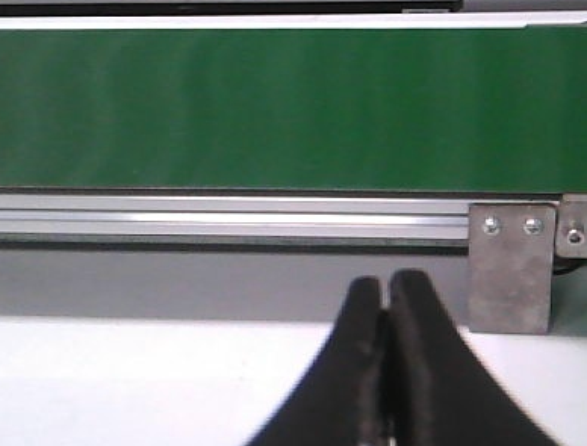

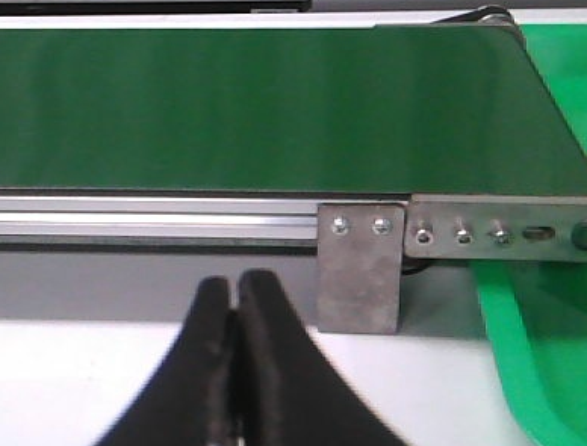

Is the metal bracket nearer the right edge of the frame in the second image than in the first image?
No
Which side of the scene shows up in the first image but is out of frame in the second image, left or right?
Left
